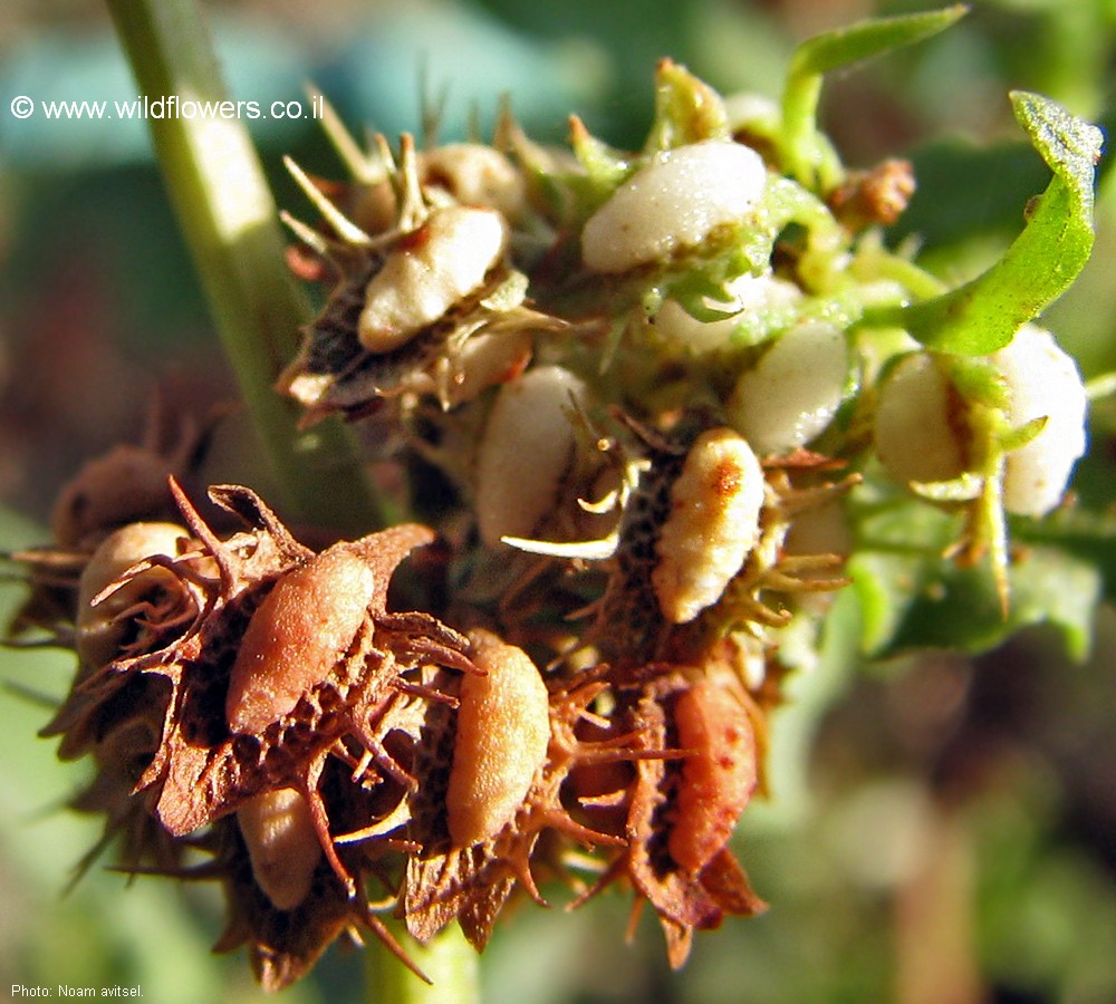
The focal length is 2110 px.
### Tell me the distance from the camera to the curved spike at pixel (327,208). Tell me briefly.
2.5 centimeters.

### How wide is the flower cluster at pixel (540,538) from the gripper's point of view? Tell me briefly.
Around 1.0 centimeters, I'd say.

